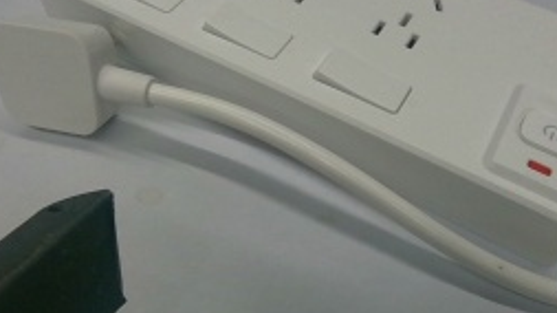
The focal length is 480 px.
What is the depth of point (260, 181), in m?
0.162
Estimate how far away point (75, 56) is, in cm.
14.8
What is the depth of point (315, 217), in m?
0.155
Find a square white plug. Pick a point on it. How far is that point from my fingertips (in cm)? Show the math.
Where the fingertips would meet: pixel (332, 205), depth ≈ 11.2 cm
Square white plug: pixel (49, 73), depth ≈ 15.3 cm
Forward = object depth - fingertip depth = 15.3 - 11.2 = 4.1 cm
Right of the fingertips ≈ -8.7 cm
Down from the fingertips ≈ -4.0 cm
Total distance = √(forward² + right² + down²) = √(4.1² + (-8.7)² + (-4.0)²) = 10.4 cm
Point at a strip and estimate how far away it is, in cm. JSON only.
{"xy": [346, 47], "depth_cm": 16.2}
